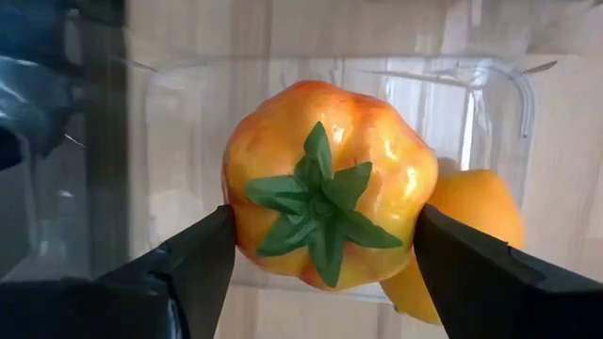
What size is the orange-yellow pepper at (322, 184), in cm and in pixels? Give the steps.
Actual span: about 6.4 cm
Edges: (225, 151), (416, 216)
Span in the image = sqrt((416 - 225)^2 + (216 - 151)^2) = 202 px
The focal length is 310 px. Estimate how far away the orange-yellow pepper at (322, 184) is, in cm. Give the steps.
Depth = focal length * actual span / span in the image = 310 * 6.4 / 202 = 9.8 cm
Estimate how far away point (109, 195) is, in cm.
21.4
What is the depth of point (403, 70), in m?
0.18
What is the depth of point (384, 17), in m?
0.17
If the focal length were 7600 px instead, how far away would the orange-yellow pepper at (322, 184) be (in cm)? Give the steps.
Depth = focal length * actual span / span in the image = 7600 * 6.4 / 202 = 240.8 cm
